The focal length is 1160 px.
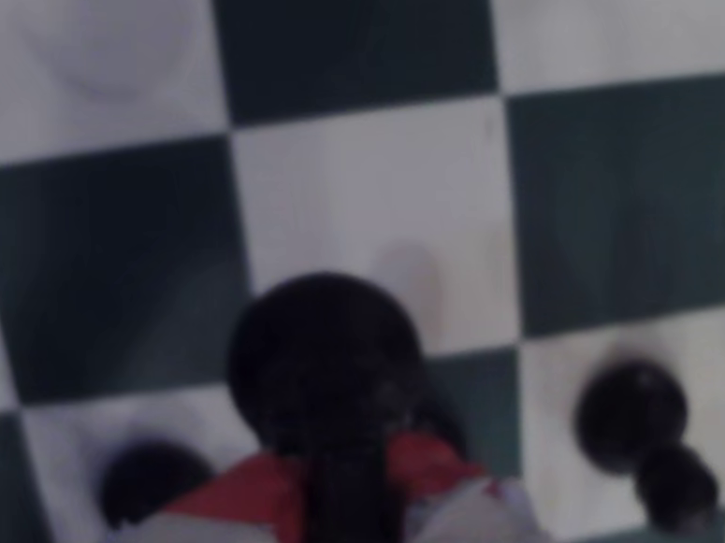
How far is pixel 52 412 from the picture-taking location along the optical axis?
166 millimetres

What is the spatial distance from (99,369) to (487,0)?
0.249 feet

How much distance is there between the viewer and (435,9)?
15.2 centimetres

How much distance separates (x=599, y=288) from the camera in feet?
0.554

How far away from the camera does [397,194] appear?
16.0cm

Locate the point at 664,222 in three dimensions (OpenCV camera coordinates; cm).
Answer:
(4.5, -0.7, 16.7)

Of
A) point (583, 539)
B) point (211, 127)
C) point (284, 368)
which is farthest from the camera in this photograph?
point (583, 539)

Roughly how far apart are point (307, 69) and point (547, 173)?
37mm

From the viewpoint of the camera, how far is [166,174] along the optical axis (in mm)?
155

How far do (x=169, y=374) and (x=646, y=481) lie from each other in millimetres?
70

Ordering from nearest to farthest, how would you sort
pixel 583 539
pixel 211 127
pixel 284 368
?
pixel 284 368, pixel 211 127, pixel 583 539

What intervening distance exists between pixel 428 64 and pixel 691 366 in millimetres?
65

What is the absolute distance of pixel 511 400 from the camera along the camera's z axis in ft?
0.570

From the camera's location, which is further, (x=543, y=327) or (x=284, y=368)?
(x=543, y=327)

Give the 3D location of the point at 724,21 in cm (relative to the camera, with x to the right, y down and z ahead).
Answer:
(5.3, -3.6, 15.7)

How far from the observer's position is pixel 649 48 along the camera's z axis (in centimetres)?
15.7

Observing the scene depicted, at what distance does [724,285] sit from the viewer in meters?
0.172

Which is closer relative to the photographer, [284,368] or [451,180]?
[284,368]

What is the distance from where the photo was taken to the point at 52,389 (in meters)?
0.165

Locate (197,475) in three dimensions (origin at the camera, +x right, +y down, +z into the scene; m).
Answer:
(-0.024, 0.030, 0.169)

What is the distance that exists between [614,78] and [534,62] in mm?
12
